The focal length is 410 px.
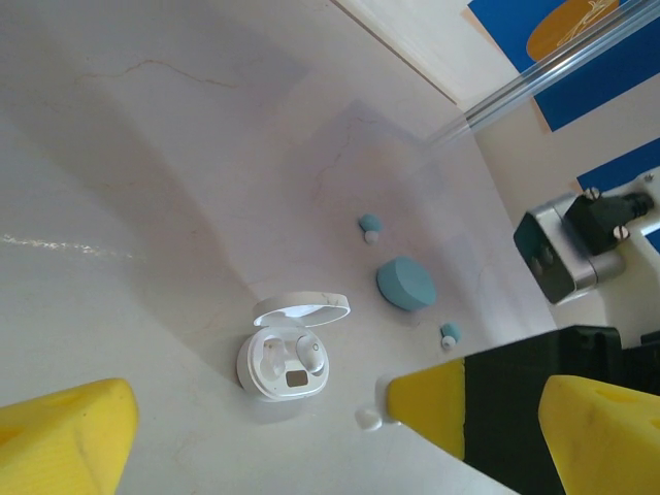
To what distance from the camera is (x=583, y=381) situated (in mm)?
85

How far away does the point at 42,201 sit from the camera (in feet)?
0.609

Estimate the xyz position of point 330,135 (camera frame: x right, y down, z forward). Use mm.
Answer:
(0, -113, 410)

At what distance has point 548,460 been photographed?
0.431ft

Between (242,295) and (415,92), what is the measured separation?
0.568 meters

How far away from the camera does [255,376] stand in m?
0.209

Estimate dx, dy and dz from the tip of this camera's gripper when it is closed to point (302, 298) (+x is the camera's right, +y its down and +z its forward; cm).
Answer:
(-1.6, -0.9, 11.4)

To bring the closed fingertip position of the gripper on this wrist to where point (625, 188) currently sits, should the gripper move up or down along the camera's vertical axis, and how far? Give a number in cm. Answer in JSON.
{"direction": "up", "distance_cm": 5.9}

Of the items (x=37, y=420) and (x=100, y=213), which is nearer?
(x=37, y=420)

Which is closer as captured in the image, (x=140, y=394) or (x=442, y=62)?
(x=140, y=394)

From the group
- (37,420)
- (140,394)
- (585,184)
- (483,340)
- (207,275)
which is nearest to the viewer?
(37,420)

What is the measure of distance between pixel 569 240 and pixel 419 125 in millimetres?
495

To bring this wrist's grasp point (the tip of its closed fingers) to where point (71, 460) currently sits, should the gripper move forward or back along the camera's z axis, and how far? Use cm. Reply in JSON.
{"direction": "back", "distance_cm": 2.1}

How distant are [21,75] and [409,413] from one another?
0.246m

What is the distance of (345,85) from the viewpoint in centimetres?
49.3

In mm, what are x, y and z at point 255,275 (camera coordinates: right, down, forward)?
(-48, 18, 260)

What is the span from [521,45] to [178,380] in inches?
34.04

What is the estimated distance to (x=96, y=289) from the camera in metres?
0.187

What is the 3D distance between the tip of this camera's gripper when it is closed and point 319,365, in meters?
0.147

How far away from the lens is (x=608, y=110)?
2.501 feet

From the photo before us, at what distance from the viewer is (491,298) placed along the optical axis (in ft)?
1.768

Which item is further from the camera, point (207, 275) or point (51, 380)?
point (207, 275)

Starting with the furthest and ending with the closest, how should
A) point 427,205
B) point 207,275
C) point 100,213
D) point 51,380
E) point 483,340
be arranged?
point 427,205
point 483,340
point 207,275
point 100,213
point 51,380

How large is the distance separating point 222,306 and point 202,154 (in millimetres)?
107

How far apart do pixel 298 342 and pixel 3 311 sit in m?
0.138

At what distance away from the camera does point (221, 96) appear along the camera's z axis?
31.0cm

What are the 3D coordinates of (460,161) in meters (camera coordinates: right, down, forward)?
(0.228, -0.150, 0.710)
